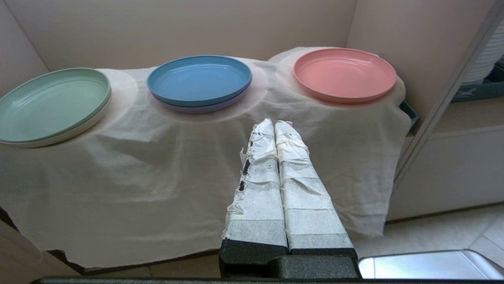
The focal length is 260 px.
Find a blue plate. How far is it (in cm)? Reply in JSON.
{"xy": [197, 81], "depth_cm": 50.5}
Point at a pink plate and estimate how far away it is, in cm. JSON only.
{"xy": [345, 76], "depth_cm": 52.4}
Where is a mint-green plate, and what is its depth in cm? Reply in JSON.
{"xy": [60, 99], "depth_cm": 46.5}
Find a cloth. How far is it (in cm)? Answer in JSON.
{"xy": [116, 196], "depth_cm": 42.1}
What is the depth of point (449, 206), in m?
0.768
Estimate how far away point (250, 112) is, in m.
0.449
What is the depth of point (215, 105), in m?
0.430
